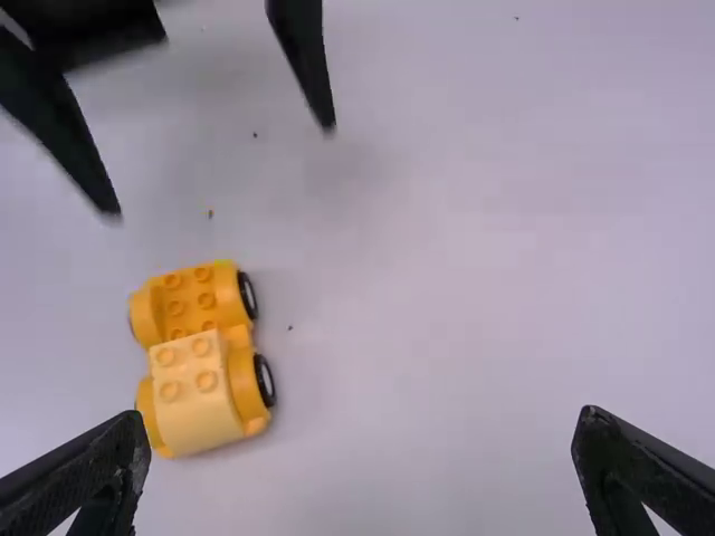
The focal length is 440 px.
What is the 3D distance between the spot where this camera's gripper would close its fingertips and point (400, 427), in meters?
0.13

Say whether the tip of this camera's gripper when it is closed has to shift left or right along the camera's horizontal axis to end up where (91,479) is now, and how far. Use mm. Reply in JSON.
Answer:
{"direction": "left", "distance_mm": 47}

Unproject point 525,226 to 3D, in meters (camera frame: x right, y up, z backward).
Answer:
(0.100, 0.028, -0.264)

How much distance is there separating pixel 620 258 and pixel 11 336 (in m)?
0.35

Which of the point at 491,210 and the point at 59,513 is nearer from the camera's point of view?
the point at 59,513

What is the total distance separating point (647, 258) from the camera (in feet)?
0.82

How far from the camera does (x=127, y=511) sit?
0.285ft

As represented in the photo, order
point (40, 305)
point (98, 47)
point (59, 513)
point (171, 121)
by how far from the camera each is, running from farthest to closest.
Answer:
point (171, 121)
point (40, 305)
point (98, 47)
point (59, 513)

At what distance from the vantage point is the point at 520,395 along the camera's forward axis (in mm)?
221

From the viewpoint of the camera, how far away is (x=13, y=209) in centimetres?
28.4

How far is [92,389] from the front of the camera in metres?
0.23

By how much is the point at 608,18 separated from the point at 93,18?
361mm

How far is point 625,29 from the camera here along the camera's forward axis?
0.34 m

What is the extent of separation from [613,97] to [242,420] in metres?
0.32

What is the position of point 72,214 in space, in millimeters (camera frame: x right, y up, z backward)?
(-185, 38, -280)

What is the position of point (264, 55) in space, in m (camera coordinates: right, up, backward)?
(-0.074, 0.169, -0.338)

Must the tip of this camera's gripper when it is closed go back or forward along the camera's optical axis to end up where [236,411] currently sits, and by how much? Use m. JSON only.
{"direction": "forward", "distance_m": 0.099}

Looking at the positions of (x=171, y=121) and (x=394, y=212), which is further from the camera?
(x=171, y=121)

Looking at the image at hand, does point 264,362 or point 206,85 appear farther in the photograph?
point 206,85

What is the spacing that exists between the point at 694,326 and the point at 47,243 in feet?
1.25

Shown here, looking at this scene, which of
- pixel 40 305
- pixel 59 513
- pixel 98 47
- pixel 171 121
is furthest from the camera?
pixel 171 121

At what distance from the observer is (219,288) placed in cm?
22.0

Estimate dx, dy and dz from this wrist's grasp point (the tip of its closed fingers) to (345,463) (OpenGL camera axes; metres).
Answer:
(-0.007, -0.057, -0.116)

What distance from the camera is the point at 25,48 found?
160 mm

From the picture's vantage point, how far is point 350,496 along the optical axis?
0.20 metres

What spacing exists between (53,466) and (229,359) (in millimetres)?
137

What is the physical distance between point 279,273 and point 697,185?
0.27 metres
